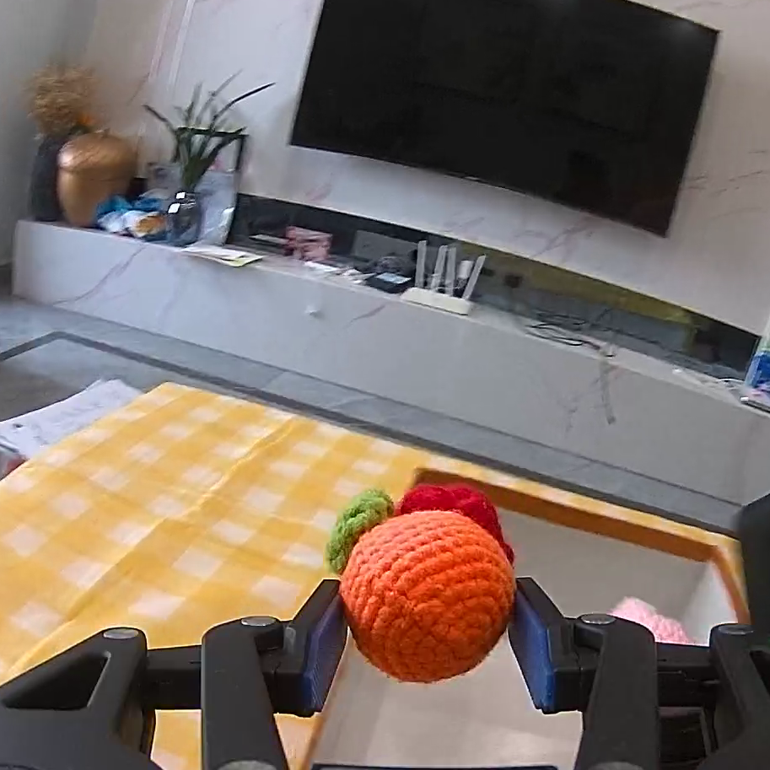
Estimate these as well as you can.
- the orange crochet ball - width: 0.035 m.
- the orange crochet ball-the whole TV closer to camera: The orange crochet ball.
